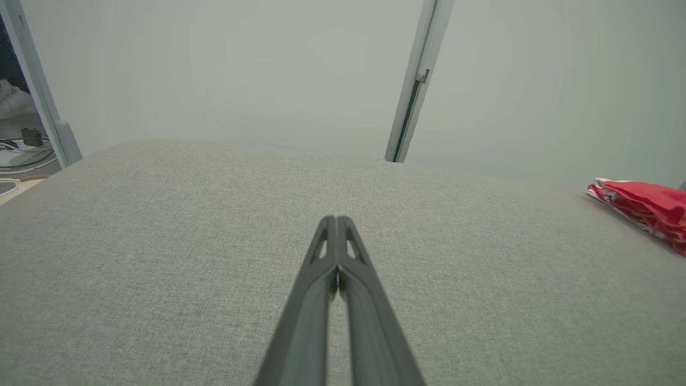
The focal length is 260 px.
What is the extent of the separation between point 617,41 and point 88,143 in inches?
59.29

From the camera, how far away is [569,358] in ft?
0.643

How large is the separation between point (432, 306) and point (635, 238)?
0.390 m

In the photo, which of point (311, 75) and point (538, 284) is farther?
point (311, 75)

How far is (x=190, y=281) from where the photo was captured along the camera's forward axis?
20.4 centimetres

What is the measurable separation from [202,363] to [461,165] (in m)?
0.829

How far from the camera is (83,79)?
0.668 meters

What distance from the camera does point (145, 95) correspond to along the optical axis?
0.700 meters

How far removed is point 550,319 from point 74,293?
383 millimetres

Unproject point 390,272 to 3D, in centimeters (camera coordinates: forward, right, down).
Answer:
(23.9, 4.4, 6.2)

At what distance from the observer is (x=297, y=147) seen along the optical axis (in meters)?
0.795

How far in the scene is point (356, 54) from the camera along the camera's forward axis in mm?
662

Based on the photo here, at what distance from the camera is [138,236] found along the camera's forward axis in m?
0.236

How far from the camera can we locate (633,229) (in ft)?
1.280

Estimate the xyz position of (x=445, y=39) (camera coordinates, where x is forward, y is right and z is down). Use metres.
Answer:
(0.634, 0.251, -0.407)

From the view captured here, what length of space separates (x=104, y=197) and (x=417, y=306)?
1.128ft

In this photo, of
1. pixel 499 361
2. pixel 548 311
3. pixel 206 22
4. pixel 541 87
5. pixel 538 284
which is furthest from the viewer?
pixel 541 87

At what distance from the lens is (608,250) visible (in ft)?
1.052

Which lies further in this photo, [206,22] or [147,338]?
[206,22]

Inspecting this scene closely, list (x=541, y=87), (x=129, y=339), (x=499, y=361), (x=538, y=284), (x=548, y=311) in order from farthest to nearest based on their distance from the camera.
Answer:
(x=541, y=87) → (x=538, y=284) → (x=548, y=311) → (x=499, y=361) → (x=129, y=339)

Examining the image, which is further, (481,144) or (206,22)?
(481,144)

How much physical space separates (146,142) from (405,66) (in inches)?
23.98

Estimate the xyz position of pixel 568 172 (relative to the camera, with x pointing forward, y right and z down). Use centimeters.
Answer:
(82.7, 73.3, -10.3)
